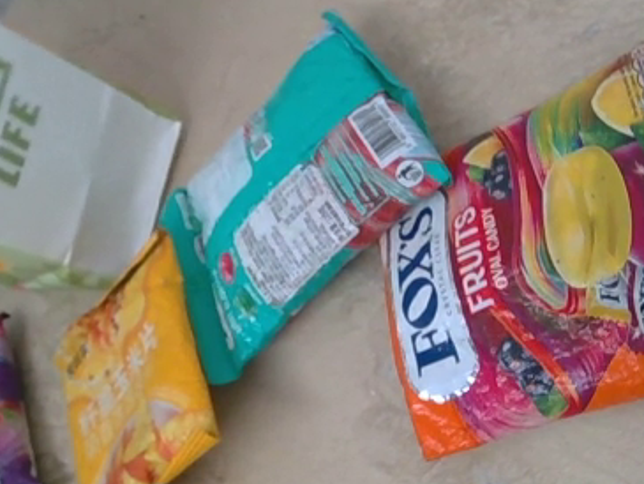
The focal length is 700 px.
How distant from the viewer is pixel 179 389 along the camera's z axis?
31.9 cm

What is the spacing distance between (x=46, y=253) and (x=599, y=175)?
291 mm

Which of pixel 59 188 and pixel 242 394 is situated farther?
pixel 59 188

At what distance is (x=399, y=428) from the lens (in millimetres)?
296

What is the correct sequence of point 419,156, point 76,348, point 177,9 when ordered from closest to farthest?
point 419,156 → point 76,348 → point 177,9

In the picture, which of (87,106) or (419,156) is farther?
(87,106)

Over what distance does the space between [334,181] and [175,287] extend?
0.335 feet

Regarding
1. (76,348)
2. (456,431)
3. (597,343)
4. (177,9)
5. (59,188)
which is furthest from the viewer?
(177,9)

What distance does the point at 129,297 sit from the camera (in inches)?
14.59

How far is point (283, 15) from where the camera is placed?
1.467 feet

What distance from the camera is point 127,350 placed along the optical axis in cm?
37.0

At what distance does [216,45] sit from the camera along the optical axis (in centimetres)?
47.7

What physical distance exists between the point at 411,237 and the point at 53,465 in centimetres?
27.1

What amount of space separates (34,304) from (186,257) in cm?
17.5

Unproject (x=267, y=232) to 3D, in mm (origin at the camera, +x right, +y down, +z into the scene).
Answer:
(-26, -4, 335)

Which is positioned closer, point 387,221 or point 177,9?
point 387,221

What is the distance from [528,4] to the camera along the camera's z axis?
1.116 feet

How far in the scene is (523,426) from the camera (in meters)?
0.254

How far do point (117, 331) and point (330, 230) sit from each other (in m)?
0.143

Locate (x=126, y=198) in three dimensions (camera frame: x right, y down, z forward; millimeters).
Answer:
(-119, -26, 426)

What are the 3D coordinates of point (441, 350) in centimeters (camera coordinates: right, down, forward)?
(4.8, 4.4, 27.6)

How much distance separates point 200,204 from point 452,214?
0.156 m

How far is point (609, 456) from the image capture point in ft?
0.803
